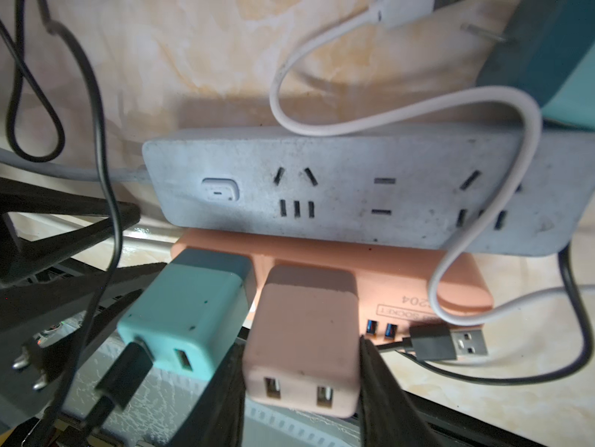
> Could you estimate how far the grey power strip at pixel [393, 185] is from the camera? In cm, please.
Maybe 9.8cm.
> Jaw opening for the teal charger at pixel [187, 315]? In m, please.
Something like 0.044m.
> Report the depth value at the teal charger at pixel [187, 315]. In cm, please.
Looks like 9.8cm.
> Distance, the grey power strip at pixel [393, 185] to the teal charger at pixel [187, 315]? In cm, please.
~9.4cm
